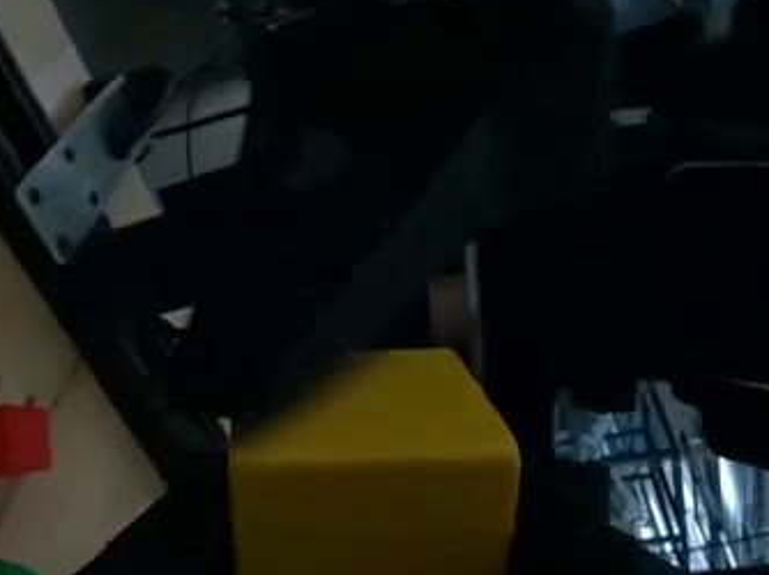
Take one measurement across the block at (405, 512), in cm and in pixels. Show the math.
Real size ≈ 3.0 cm
Opposite edges: (233, 521), (514, 507)
Size in the image = sqrt((514 - 233)^2 + (521 - 507)^2) = 281 px
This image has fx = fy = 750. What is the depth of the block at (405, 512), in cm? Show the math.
Distance = focal length * real size / size in the image = 750 * 3.0 / 281 = 8.0 cm
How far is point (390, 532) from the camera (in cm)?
7.6
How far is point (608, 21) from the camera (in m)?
0.11
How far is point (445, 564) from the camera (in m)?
0.08
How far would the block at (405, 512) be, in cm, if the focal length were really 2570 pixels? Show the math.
Distance = focal length * real size / size in the image = 2570 * 3.0 / 281 = 27.4 cm
